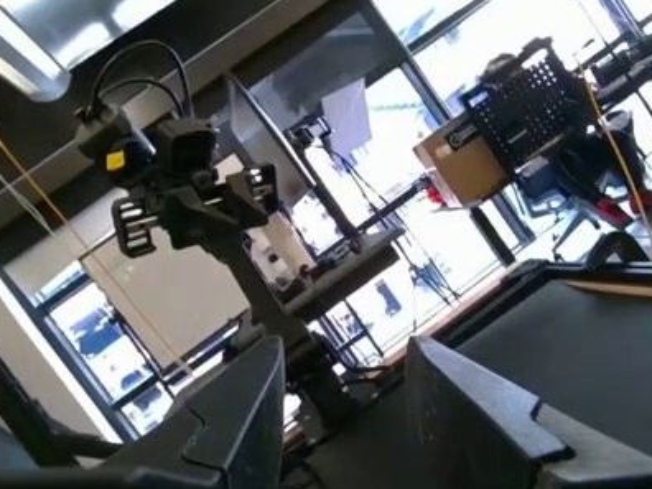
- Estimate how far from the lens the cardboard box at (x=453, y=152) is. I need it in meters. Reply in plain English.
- From the viewpoint of this photo, the cardboard box at (x=453, y=152) is 2.391m away.
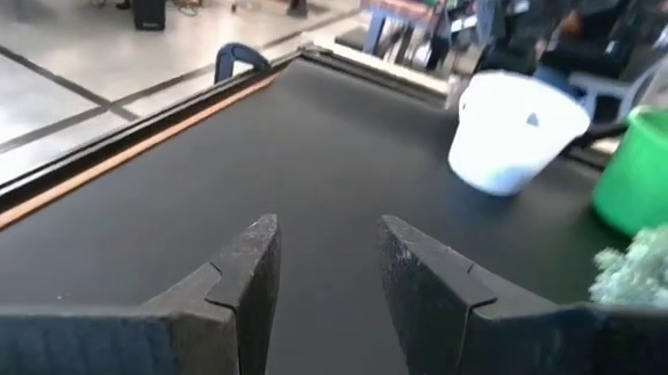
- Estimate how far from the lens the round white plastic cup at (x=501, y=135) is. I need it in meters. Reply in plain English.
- From the viewpoint of this photo, the round white plastic cup at (x=501, y=135) is 0.456m away.
